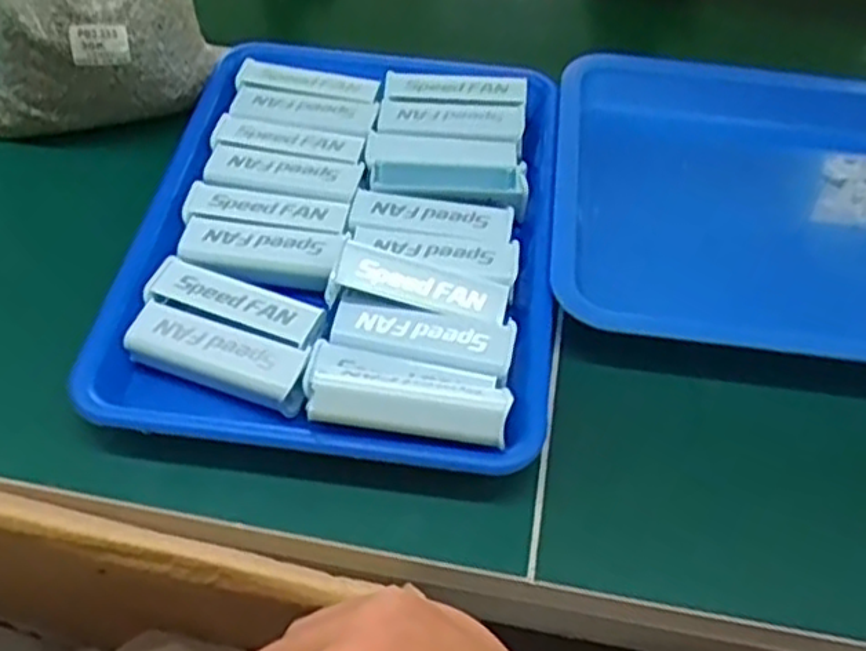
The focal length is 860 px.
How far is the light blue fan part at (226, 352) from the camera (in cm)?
47.0
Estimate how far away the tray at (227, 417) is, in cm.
53.4
